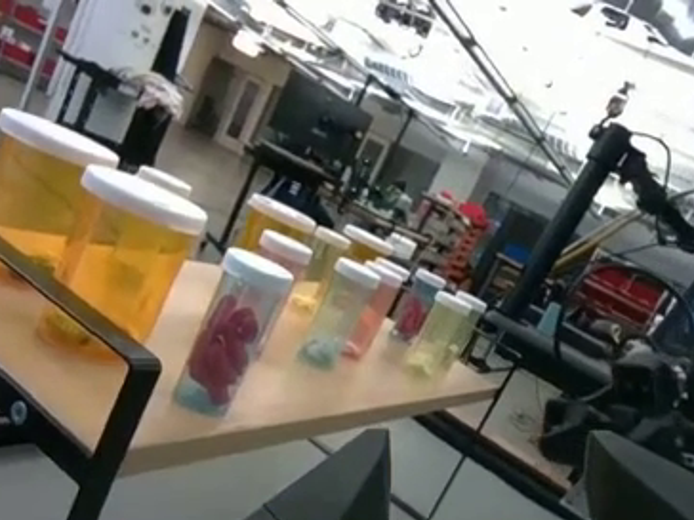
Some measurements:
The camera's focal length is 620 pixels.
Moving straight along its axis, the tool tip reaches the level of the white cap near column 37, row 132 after 16.8 centimetres.
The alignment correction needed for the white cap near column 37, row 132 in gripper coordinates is 17.3 centimetres to the left and 5.3 centimetres up.
